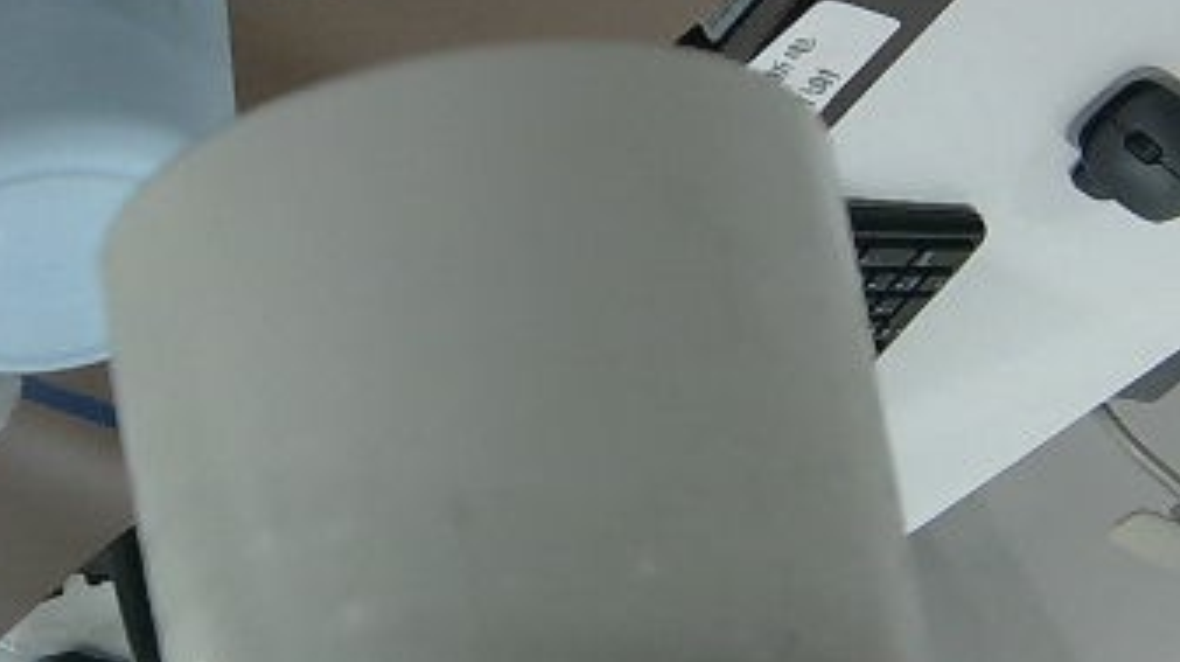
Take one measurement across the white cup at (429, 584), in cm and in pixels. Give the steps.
Physical size ≈ 6.0 cm
Edges: (162, 634), (896, 499)
Apparent size = sqrt((896 - 162)^2 + (634 - 499)^2) = 746 px
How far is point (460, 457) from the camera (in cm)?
11.3
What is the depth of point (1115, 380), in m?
1.050
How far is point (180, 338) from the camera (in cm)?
12.9
